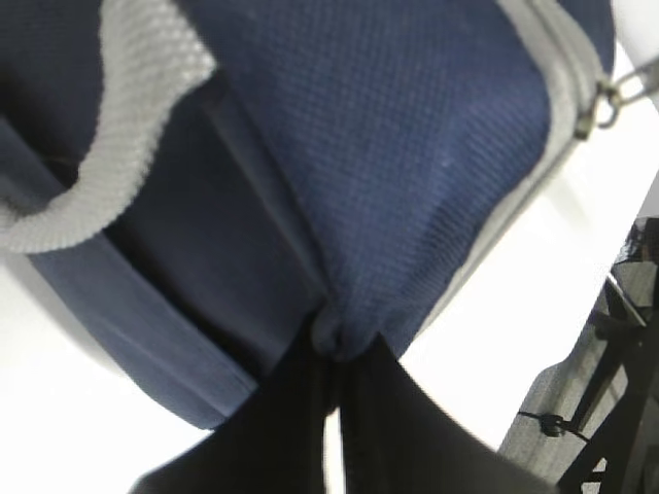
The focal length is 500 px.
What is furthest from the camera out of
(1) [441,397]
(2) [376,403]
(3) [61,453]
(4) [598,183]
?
(4) [598,183]

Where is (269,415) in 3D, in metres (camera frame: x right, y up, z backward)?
(-0.009, -0.027, -0.075)

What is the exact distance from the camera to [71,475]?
276 millimetres

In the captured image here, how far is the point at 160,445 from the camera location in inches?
11.88

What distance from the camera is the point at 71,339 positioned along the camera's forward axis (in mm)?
286

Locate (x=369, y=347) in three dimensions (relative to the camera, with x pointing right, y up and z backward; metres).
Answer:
(0.008, -0.023, -0.099)

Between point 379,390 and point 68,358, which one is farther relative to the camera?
point 68,358

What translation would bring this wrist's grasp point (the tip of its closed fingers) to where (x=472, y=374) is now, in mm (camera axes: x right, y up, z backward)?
(120, -92, -316)

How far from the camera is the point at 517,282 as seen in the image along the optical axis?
48.4 centimetres

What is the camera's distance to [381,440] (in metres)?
0.069

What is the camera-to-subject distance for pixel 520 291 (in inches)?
19.09

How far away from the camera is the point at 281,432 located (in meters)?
0.070

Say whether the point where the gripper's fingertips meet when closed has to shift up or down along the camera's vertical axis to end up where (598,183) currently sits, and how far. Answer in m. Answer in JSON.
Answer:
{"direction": "up", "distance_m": 0.085}

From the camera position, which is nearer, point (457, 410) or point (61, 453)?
point (61, 453)

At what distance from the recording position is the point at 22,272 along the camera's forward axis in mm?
279

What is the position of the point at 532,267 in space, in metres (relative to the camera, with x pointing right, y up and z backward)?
(0.199, -0.036, -0.499)

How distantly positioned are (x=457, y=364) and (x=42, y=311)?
31.3 centimetres

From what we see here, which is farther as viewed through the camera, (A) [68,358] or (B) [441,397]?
(B) [441,397]

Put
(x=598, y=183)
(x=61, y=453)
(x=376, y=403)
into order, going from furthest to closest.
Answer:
(x=598, y=183) → (x=61, y=453) → (x=376, y=403)

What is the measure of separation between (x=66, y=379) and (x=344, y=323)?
24.4 centimetres

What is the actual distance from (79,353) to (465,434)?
0.272m

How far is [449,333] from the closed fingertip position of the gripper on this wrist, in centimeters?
33.2

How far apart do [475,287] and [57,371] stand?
0.331m

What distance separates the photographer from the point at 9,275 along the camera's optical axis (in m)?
0.275

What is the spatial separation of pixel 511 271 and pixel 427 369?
0.138 m

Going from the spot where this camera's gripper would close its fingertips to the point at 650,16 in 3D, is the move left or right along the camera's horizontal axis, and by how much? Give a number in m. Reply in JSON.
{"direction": "right", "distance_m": 0.389}

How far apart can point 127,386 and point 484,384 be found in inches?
11.57
